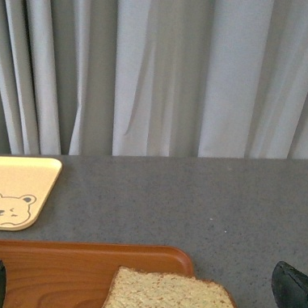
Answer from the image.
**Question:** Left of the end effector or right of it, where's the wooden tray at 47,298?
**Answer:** Left.

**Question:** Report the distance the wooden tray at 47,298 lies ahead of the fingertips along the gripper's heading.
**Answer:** 200 millimeters.

